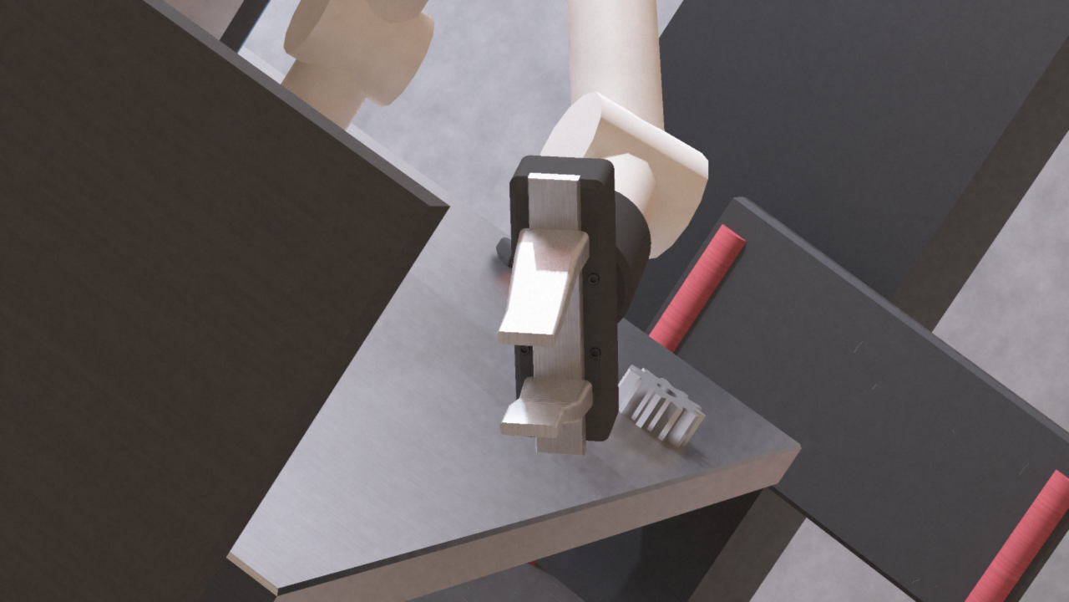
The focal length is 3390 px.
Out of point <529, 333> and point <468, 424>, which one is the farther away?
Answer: point <468, 424>
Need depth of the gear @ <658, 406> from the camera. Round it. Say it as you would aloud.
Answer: one hundred eighty-three centimetres
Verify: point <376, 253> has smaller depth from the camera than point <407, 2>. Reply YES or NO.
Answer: YES
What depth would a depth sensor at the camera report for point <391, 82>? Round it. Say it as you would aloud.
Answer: one hundred seventy-nine centimetres
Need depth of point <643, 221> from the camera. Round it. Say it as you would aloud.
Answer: one hundred forty-seven centimetres
